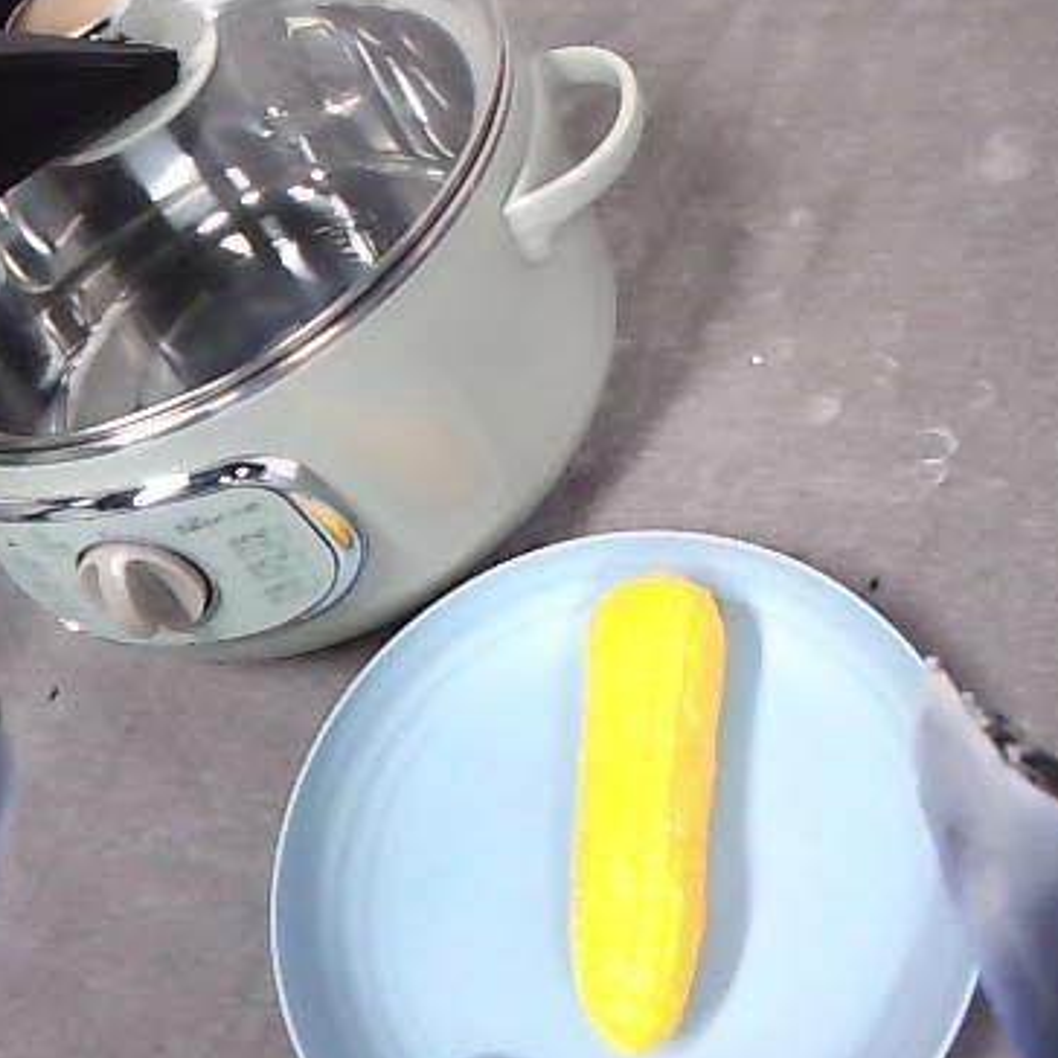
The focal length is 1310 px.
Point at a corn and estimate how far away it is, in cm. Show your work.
Location: (655, 643)
Endpoints: (627, 1050), (661, 572)
Size in the image = sqrt((661 - 627)**2 + (1050 - 572)**2) = 479 px
Real size ~ 13.0 cm
Distance from the camera = focal length * real size / size in the image = 1310 * 13.0 / 479 = 35.6 cm
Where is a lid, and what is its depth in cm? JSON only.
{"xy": [149, 271], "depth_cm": 51.0}
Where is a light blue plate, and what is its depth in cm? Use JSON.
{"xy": [422, 853], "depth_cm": 39.4}
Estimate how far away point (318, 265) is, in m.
0.522
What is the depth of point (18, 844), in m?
0.456
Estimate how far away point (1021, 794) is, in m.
0.112
